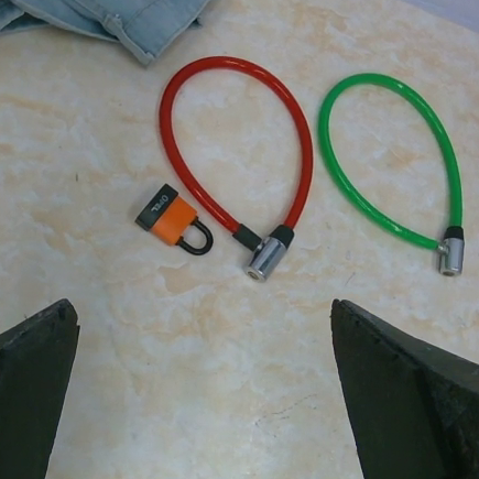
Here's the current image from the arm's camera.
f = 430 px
Question: depth from camera for the orange padlock
(in m) Answer in a sentence.
Answer: The scene depth at the orange padlock is 0.396 meters.

Question: Quick check: width of the orange padlock? (in m) Answer in a sentence.
Answer: The width of the orange padlock is 0.042 meters.

Question: What is the longest dimension of the orange padlock? (in m) Answer in a sentence.
Answer: Measured end to end, the orange padlock is approximately 0.072 meters.

